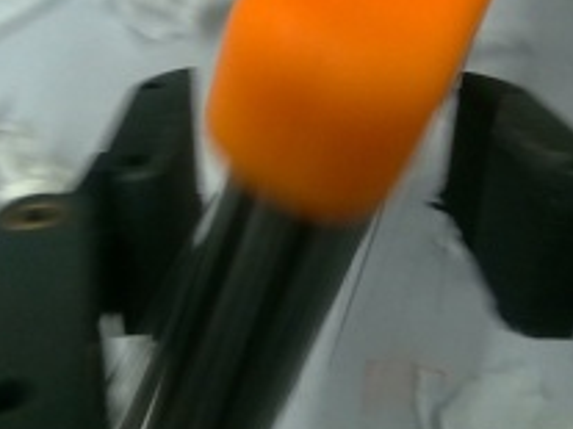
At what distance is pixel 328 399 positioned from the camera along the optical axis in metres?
0.184

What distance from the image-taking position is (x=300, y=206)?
0.076 meters

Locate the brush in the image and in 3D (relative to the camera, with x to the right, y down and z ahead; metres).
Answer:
(366, 23), at (0.010, -0.025, 0.076)

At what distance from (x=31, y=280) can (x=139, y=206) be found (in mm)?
19

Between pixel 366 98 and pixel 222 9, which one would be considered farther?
pixel 222 9

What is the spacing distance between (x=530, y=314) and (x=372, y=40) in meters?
0.045

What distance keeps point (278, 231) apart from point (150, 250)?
0.063 feet

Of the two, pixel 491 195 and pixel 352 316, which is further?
pixel 352 316

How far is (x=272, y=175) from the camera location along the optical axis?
0.075m

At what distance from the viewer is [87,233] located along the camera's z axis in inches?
2.95

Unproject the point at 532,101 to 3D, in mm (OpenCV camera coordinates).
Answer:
(40, -19, 97)

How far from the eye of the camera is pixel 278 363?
8.9 centimetres

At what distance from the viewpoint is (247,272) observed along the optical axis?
82 millimetres

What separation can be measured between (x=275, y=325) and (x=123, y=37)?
0.553 ft

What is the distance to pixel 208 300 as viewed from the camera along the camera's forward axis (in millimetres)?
85

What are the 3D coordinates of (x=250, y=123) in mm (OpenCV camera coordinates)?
(-4, -11, 74)

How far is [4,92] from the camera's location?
0.216 meters
